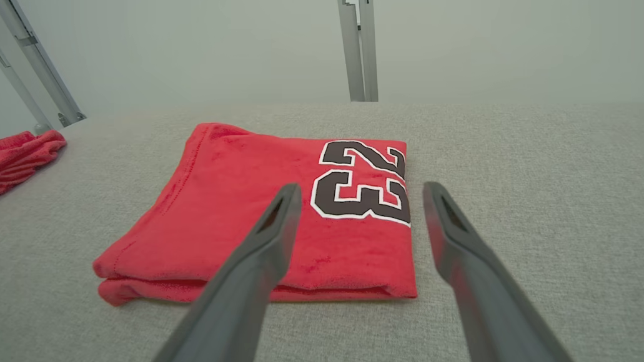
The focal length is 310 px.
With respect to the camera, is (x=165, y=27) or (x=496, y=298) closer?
(x=496, y=298)

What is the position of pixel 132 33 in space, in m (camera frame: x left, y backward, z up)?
(0.529, -0.885, 0.415)

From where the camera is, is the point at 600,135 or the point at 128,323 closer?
the point at 128,323

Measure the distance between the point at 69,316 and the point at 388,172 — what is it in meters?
0.264

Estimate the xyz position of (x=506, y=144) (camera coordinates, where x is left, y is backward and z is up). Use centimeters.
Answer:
(-19.4, -30.6, 3.8)

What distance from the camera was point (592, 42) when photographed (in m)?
0.550

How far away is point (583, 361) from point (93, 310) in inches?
12.54

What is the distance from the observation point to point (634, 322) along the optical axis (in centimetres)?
15.7

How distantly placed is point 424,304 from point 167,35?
94.9cm

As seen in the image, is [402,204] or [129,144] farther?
[129,144]

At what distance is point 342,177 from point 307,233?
53mm

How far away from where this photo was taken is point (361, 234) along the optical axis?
0.209m

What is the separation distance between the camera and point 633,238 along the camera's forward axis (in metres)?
0.196

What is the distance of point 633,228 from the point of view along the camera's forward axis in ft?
0.662

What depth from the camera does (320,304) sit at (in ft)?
0.673

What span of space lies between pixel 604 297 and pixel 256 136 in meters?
0.290

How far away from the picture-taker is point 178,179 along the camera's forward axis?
0.953 feet

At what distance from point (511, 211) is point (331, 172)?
146mm

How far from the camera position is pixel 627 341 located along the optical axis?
0.498ft

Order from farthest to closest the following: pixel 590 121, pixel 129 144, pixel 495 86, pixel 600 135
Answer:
pixel 495 86 > pixel 129 144 > pixel 590 121 > pixel 600 135

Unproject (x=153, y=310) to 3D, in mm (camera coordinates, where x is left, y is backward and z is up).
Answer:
(117, -229, -91)

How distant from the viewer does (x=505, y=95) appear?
2.184 feet

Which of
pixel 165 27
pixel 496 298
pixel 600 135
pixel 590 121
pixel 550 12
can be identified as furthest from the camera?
pixel 165 27
